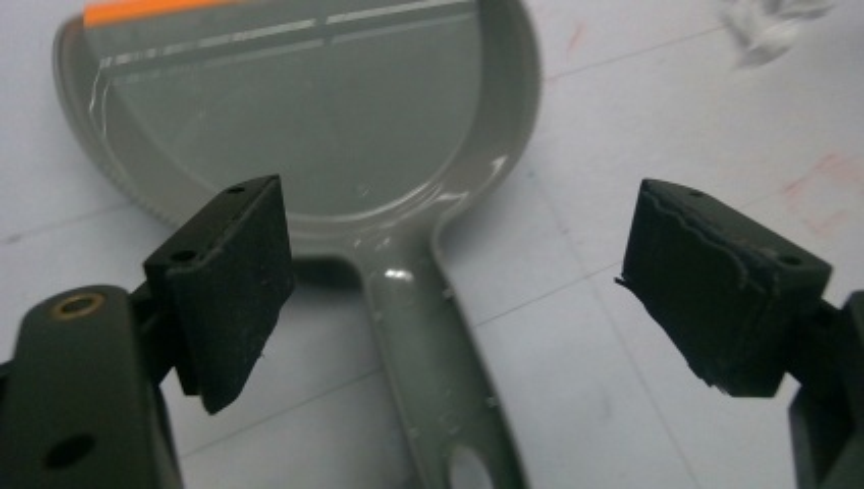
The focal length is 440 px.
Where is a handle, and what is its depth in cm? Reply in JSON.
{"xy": [459, 443], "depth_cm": 15.4}
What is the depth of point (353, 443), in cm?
15.1
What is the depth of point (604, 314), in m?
0.178
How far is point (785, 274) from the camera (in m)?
0.067
